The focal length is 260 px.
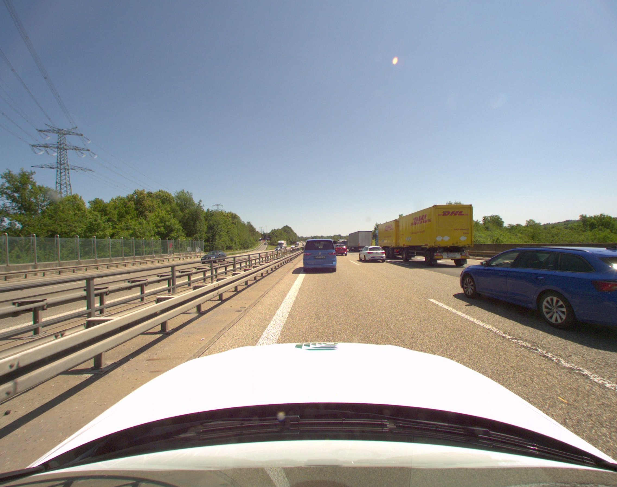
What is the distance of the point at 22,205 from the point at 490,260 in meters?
63.2

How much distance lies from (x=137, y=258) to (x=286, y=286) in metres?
33.7

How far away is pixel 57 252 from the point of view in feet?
81.7

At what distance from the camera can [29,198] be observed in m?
42.5

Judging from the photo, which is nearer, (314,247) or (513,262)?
(513,262)

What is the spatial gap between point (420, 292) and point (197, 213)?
185ft

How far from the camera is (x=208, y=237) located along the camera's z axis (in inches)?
2590

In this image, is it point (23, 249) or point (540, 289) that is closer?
point (540, 289)

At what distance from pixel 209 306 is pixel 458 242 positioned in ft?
52.4

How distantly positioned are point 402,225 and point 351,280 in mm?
13983

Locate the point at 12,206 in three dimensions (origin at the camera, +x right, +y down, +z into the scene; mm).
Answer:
(-49114, -6045, 44462)

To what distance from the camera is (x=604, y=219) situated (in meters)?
69.4

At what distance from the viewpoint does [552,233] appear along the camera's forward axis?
5462 cm

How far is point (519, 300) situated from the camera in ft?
18.1

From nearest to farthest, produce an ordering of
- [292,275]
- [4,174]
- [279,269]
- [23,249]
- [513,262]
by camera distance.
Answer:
[513,262] → [292,275] → [279,269] → [23,249] → [4,174]

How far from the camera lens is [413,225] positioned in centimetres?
2083

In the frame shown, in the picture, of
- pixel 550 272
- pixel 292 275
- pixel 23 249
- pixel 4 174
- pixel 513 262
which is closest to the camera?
pixel 550 272

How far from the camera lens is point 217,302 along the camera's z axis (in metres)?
6.88

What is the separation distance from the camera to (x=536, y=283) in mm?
5053

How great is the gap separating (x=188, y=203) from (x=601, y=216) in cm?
10787

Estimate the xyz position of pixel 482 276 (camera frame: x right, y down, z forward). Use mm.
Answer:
(4499, 838, 6724)

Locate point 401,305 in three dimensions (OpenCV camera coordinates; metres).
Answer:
(2.28, 1.52, 6.43)
